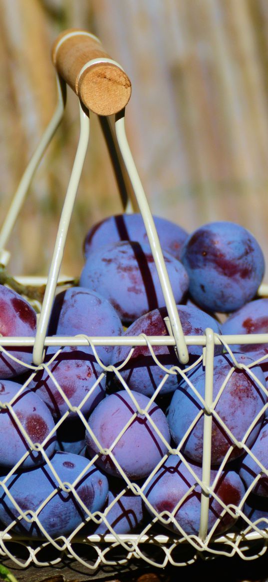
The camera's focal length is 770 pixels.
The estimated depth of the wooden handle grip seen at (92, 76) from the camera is 13.4 inches.
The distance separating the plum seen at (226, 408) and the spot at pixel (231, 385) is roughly 0.4 inches.
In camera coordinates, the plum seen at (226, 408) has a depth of 13.3 inches.
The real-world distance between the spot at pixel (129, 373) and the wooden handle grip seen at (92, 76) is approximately 5.4 inches.
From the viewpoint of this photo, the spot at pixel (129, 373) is 14.3 inches away.
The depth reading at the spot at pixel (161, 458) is 13.7 inches.
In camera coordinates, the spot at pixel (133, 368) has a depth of 14.2 inches.
